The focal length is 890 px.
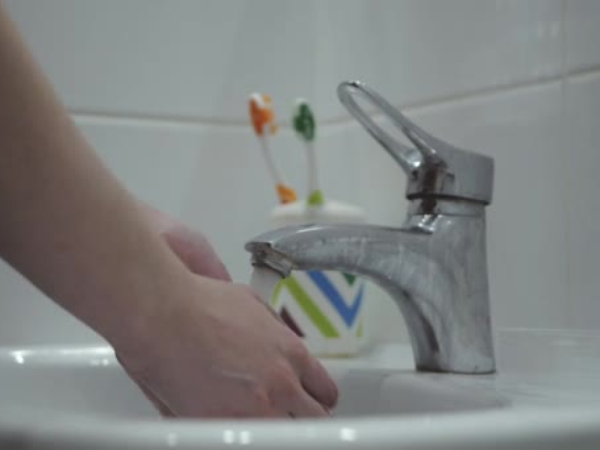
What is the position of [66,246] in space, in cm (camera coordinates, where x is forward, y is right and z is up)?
(33, -9, -1)

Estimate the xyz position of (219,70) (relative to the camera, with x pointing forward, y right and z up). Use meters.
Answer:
(0.82, -0.07, 0.14)

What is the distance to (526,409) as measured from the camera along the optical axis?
294 millimetres

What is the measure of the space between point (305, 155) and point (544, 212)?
296mm

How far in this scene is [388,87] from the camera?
2.51 ft

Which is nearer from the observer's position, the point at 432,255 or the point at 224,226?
the point at 432,255

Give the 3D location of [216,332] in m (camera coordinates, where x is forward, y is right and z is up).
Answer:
(0.38, -0.04, -0.05)

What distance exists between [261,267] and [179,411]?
12cm

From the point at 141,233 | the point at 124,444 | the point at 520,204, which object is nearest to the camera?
the point at 124,444

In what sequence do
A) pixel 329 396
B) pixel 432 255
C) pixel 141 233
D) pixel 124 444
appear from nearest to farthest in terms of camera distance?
pixel 124 444
pixel 141 233
pixel 329 396
pixel 432 255

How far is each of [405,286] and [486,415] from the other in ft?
0.84

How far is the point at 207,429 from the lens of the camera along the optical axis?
9.7 inches

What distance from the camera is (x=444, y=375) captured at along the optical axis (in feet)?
1.73

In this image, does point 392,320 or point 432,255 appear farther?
point 392,320

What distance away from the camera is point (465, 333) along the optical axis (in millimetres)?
540

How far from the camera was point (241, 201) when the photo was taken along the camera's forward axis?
83 cm

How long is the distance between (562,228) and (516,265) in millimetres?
52

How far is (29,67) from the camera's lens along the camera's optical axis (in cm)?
32

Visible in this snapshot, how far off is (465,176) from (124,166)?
0.35 meters

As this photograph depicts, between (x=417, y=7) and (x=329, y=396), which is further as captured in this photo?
(x=417, y=7)

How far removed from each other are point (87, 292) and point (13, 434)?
9 cm

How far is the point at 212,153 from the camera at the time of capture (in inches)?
32.1

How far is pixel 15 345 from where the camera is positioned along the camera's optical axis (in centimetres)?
72
